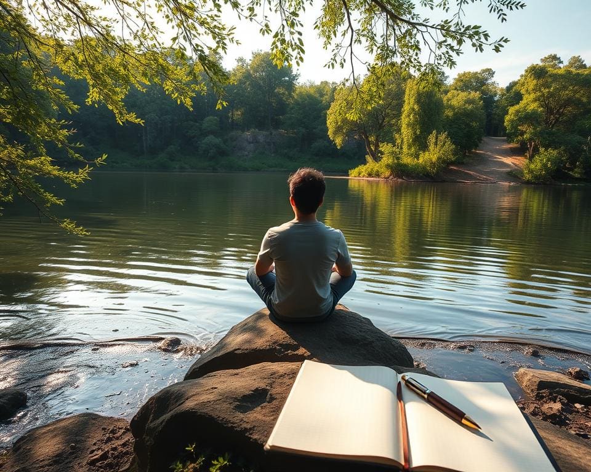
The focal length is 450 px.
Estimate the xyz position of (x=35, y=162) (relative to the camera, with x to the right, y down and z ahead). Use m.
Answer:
(-3.56, -1.01, 6.22)

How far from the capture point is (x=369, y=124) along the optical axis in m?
54.8

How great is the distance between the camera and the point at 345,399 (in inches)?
95.0

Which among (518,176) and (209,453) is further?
(518,176)

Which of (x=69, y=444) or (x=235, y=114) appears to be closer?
(x=69, y=444)

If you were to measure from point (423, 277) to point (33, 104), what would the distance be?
7385 mm

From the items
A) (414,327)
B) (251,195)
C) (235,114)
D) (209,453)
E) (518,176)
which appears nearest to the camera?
(209,453)

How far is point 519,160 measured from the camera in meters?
50.4

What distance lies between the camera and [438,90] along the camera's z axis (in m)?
6.66

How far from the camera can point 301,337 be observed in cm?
372

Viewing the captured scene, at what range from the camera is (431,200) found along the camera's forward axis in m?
26.4

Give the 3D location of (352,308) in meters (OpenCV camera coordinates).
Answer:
(0.91, 1.17, 7.26)

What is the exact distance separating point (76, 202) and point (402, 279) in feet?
61.5

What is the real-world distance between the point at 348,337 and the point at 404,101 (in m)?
53.2

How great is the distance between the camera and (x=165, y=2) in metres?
5.60

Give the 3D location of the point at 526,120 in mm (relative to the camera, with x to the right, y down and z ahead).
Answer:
(23531, -11750, 46188)

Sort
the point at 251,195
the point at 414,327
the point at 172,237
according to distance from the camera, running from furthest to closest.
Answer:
the point at 251,195 > the point at 172,237 > the point at 414,327

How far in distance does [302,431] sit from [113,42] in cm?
599

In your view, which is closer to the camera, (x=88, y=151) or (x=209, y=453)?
(x=209, y=453)

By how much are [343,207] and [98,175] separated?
3383 centimetres

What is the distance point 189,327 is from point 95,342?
1225 mm

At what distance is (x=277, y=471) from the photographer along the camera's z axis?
213cm

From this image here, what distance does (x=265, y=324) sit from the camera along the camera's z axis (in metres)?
4.07
